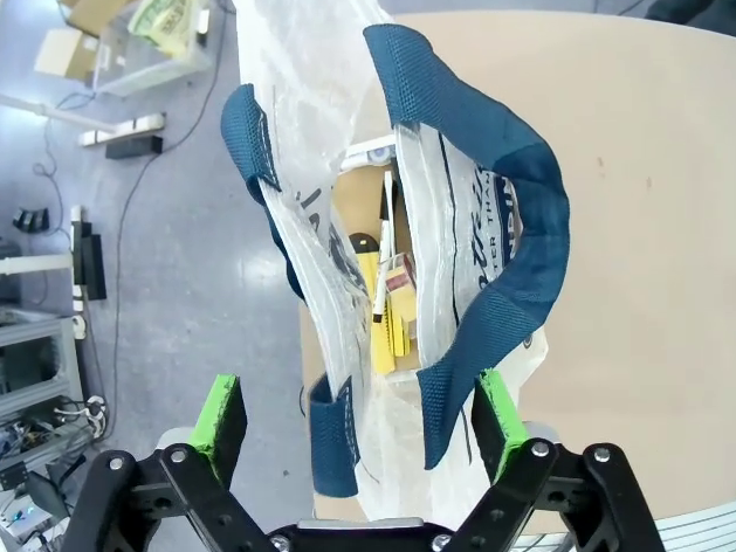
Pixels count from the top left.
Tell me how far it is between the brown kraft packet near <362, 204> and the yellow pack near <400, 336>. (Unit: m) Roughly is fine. approx. 0.13 m
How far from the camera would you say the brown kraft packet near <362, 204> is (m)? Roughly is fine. approx. 0.41 m
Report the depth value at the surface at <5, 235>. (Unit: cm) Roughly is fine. approx. 164 cm
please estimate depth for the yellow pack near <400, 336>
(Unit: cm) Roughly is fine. approx. 40 cm
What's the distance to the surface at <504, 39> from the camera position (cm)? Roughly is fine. approx. 37 cm
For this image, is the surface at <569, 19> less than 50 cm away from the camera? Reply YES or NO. YES
